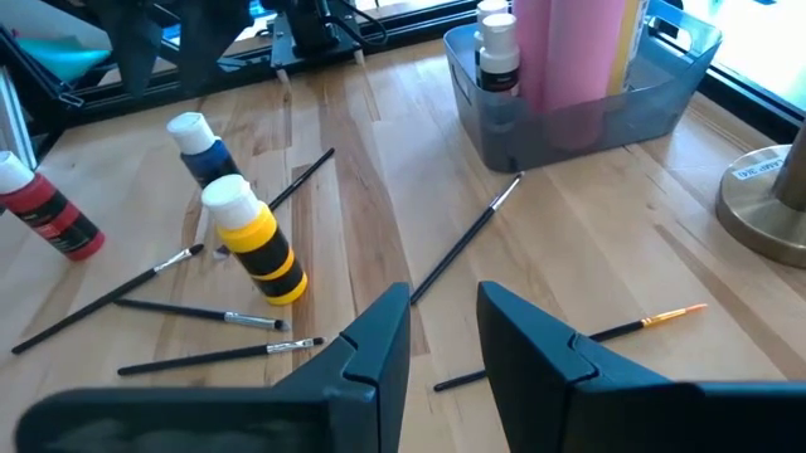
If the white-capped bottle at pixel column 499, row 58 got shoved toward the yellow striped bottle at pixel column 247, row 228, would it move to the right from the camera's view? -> No.
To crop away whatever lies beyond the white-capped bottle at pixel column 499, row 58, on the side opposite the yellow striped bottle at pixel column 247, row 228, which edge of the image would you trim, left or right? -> Right.
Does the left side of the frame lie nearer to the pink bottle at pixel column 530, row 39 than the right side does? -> No.
